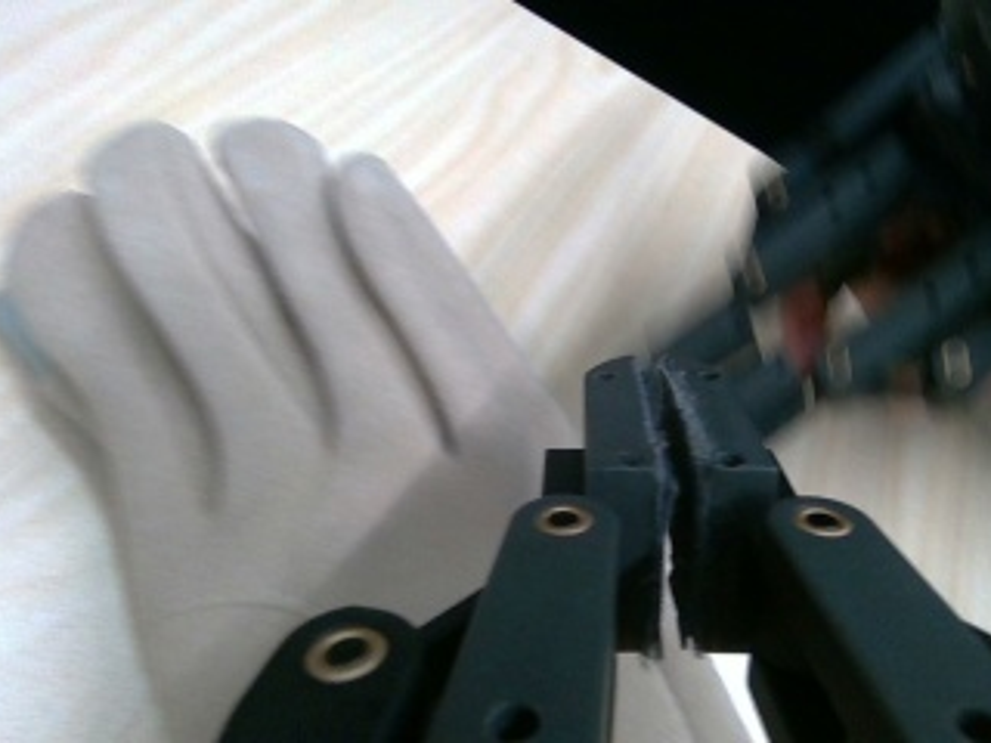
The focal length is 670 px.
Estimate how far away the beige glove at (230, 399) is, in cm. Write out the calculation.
Real size ≈ 10.4 cm
Opposite edges: (94, 475), (463, 272)
Apparent size = √((463 − 94)² + (475 − 272)²) = 421 px
Depth = focal length × real size ÷ apparent size = 670 × 10.4 ÷ 421 = 16.6 cm
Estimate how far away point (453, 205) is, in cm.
22.6
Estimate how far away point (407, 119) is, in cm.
24.2
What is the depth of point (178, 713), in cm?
9.3
